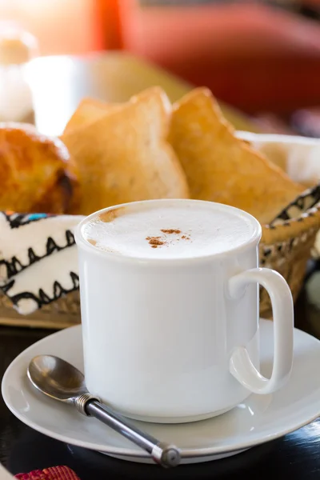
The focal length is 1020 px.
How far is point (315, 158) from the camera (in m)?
0.690
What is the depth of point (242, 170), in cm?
68.0
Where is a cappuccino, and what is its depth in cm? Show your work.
Location: (169, 229)
Edges: (82, 230), (254, 227)
Apparent size = sqrt((254 - 82)^2 + (230 - 227)^2) = 172 px
True size: about 7.9 cm
Depth = focal length * true size / apparent size = 1020 * 7.9 / 172 = 46.8 cm
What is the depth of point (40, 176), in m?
0.616
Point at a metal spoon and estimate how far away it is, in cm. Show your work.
Location: (88, 405)
Edges: (30, 362), (178, 464)
Apparent size = sqrt((178 - 30)^2 + (464 - 362)^2) = 180 px
True size: about 8.4 cm
Depth = focal length * true size / apparent size = 1020 * 8.4 / 180 = 47.6 cm
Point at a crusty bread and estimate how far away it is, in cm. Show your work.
Location: (225, 160)
Edges: (174, 109), (278, 213)
Apparent size = sqrt((278 - 174)^2 + (213 - 109)^2) = 147 px
True size: about 9.9 cm
Depth = focal length * true size / apparent size = 1020 * 9.9 / 147 = 68.7 cm
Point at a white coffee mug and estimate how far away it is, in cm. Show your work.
Location: (179, 328)
Edges: (83, 326), (293, 330)
Apparent size = sqrt((293 - 83)^2 + (330 - 326)^2) = 210 px
True size: about 9.1 cm
Depth = focal length * true size / apparent size = 1020 * 9.1 / 210 = 44.2 cm
